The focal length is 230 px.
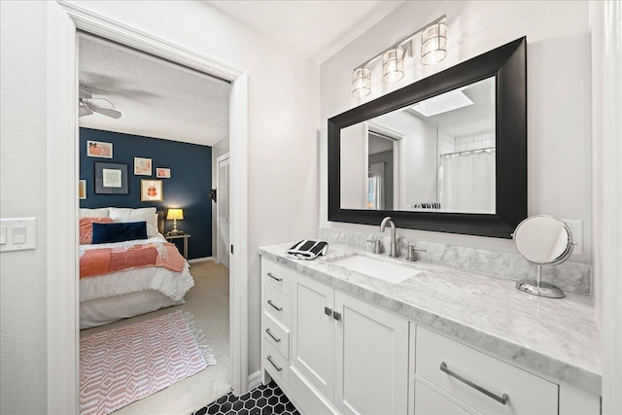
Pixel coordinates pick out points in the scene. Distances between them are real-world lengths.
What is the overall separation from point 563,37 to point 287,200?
160 centimetres

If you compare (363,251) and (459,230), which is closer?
(459,230)

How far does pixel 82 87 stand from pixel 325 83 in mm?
2526

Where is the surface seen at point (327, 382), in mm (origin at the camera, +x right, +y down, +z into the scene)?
(76, 834, 1108)

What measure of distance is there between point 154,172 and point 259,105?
3.92 metres

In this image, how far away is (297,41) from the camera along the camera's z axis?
69.4 inches

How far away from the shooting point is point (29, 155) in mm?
963

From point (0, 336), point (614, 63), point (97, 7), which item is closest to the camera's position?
point (614, 63)

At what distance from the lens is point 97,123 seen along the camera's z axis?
3.77 m

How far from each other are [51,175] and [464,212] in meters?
1.89

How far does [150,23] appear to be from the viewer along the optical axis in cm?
124

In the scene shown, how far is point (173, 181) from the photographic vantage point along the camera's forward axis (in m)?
4.70

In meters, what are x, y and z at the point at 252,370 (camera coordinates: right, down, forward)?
(-0.40, 1.11, 1.59)

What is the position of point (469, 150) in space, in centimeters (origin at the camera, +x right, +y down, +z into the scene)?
(79, -28, 116)

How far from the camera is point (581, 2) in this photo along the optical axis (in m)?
0.87

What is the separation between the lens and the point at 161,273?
8.68 ft

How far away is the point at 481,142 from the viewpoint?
3.64 feet

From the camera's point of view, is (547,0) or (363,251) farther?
(363,251)

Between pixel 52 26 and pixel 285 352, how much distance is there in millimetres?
1920

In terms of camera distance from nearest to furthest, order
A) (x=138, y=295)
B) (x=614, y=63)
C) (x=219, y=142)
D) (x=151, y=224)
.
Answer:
(x=614, y=63) → (x=138, y=295) → (x=151, y=224) → (x=219, y=142)

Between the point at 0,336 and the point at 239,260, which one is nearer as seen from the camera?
the point at 0,336

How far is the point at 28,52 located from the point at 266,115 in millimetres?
1114

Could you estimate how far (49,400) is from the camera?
3.28 ft
